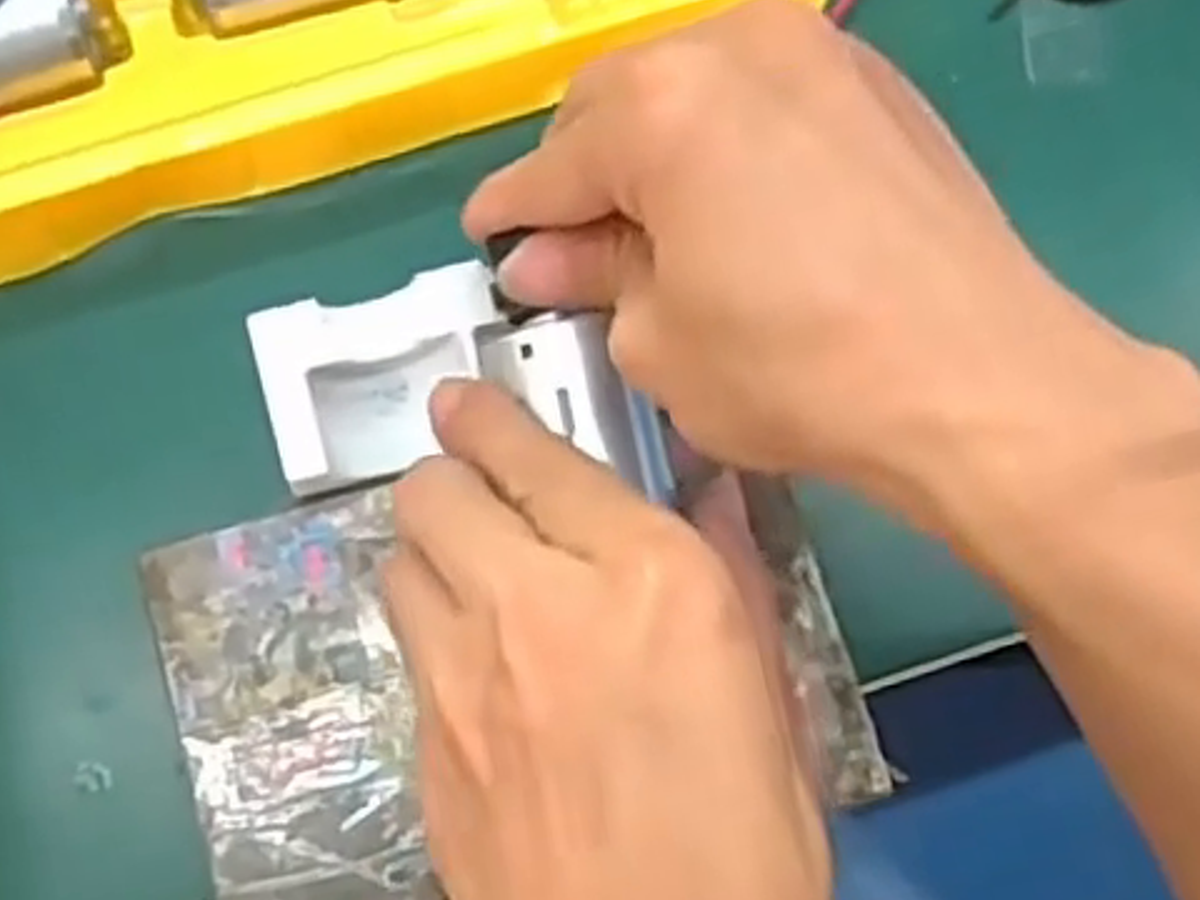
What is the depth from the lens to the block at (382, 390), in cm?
33.7
